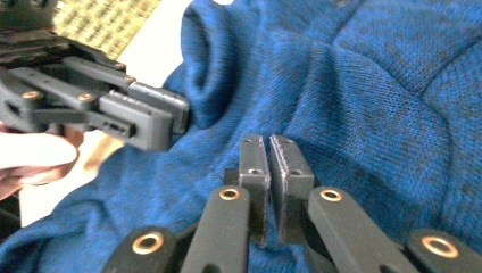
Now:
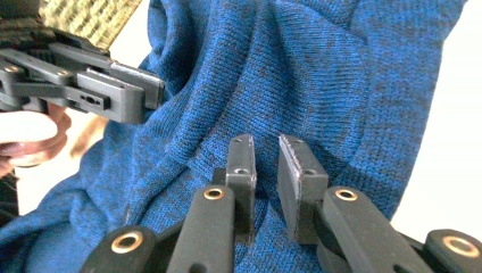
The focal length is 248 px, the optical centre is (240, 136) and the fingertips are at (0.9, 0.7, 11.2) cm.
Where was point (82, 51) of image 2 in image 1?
[98, 66]
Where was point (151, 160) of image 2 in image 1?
[176, 192]
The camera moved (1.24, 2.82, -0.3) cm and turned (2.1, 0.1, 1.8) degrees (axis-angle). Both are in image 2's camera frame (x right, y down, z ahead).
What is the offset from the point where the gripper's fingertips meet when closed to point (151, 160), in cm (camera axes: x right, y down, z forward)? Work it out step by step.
In image 1: (176, 192)
Lens distortion: small
With the camera's turn undone = (176, 192) rotated by (-2.1, -0.1, -1.8) degrees = (177, 204)
Shift in y = 204 − 160 = 44 px
Pixels from centre = 204 − 136 = 68 px
Depth = (focal length × move down − pixels from centre × move ahead) / shift = (248 × 2.82 − 68 × (-0.3)) / 44 = (699.36 − (-20.4)) / 44 = 719.76 / 44 = 16.4 cm
Right of the camera = (x − centre x) × depth / focal length = (151 − 240) × 16.4 / 248 = -5.9 cm
Down from the camera = (y − centre y) × depth / focal length = (160 − 136) × 16.4 / 248 = 1.6 cm
From the fingertips = (right, down, depth) − fingertips = (-5.9, 1.6, 16.4) − (0.9, 0.7, 11.2) = (-6.8, 0.9, 5.2) cm
Between the fingers? no
